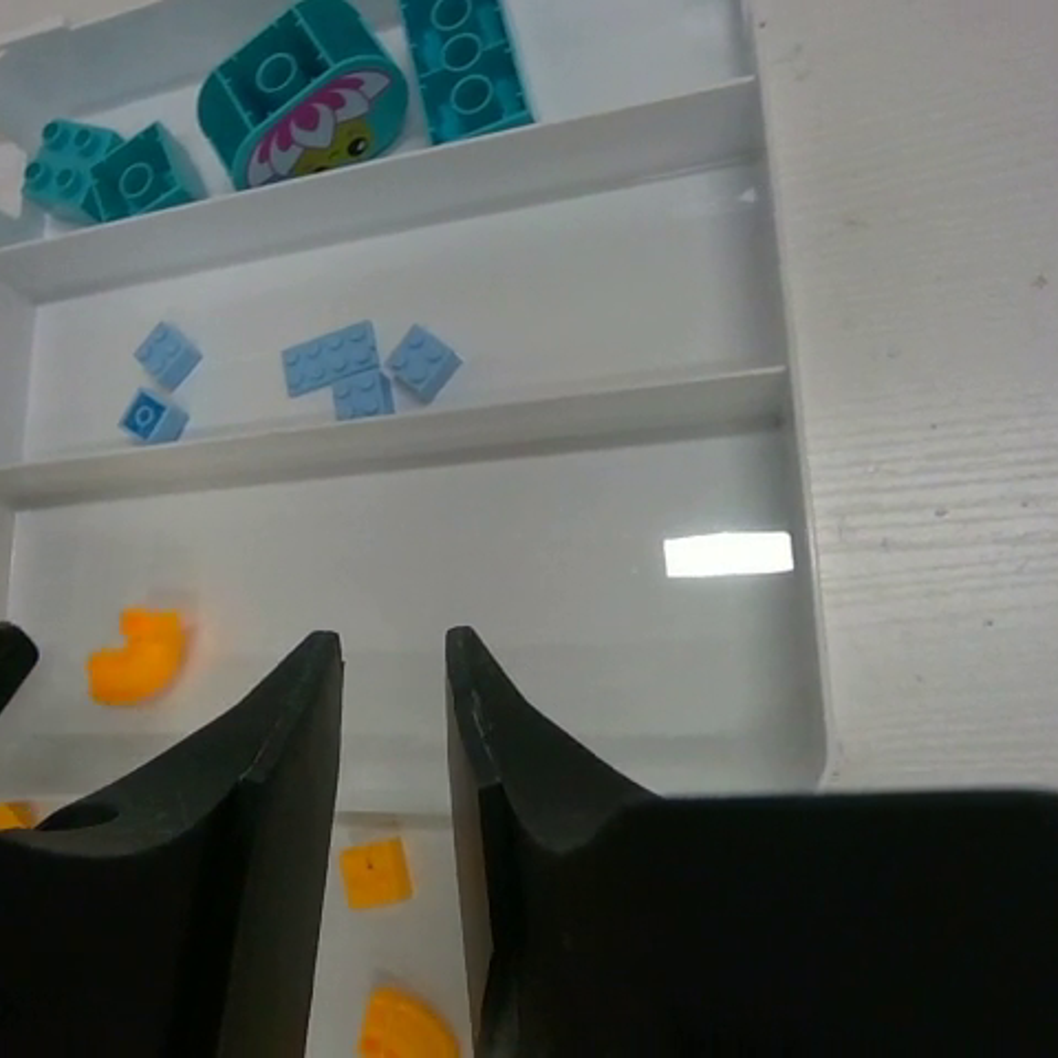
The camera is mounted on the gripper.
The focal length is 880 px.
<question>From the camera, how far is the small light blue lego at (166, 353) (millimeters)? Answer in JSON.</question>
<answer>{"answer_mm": 293}</answer>
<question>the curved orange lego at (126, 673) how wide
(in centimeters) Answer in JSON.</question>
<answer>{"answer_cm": 2.8}</answer>
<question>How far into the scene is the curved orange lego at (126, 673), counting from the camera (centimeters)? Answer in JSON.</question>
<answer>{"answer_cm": 27.2}</answer>
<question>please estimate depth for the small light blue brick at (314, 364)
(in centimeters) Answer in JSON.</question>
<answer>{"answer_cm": 28.1}</answer>
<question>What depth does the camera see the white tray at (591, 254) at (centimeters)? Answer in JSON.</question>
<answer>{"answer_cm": 25.9}</answer>
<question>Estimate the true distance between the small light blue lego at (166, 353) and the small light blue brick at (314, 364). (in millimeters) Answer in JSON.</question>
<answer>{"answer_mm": 53}</answer>
